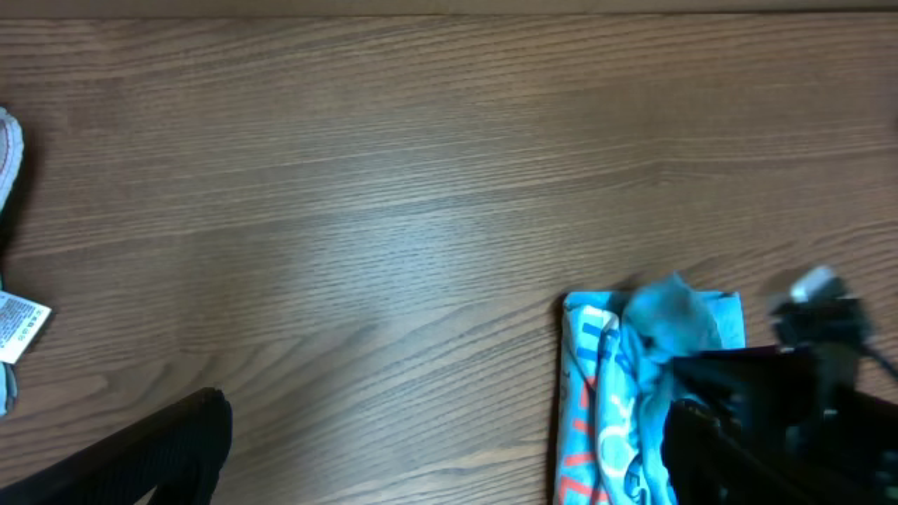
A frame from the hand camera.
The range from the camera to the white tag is 11 inches.
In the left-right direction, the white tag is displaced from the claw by 10 inches left.
